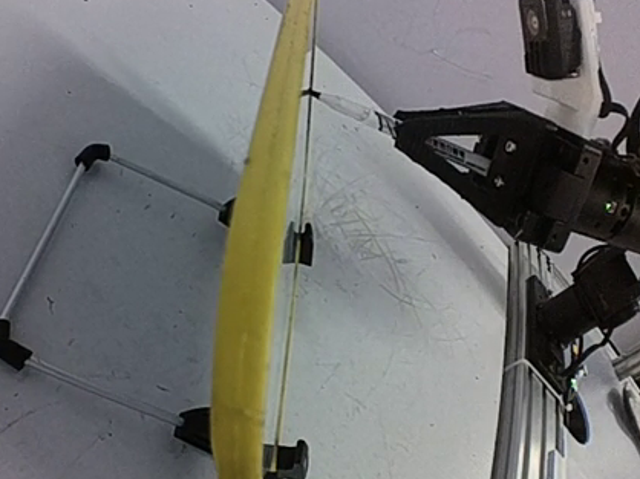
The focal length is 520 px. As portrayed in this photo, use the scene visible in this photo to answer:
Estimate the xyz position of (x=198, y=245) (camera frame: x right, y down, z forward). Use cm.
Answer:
(-7.8, 0.4, 32.8)

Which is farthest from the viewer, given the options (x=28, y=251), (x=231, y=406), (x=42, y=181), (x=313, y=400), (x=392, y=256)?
(x=392, y=256)

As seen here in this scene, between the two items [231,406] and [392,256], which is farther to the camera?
[392,256]

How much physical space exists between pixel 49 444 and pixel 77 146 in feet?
0.629

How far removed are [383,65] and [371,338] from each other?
48.9 centimetres

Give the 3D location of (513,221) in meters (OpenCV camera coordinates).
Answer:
(0.111, -0.010, 0.284)

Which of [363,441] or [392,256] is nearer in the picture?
[363,441]

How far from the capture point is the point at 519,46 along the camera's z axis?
676mm

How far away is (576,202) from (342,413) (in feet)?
0.635

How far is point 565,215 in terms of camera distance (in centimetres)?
26.4

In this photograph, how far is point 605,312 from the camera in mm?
549

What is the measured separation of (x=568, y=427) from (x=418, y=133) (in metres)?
0.440

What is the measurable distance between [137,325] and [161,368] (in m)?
0.027

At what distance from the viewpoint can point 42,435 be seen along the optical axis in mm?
192

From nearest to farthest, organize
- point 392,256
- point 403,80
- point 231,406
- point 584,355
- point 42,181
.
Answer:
1. point 231,406
2. point 42,181
3. point 392,256
4. point 584,355
5. point 403,80

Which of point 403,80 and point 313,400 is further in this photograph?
point 403,80

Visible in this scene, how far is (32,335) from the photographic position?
216mm

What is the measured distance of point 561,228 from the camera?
0.269 m

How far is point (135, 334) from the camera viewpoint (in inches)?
10.14

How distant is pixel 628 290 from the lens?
0.527 meters

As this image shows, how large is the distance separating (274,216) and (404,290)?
1.381ft

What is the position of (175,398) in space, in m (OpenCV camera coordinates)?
(-0.073, 0.082, 0.252)

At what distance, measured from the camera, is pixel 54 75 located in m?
0.326
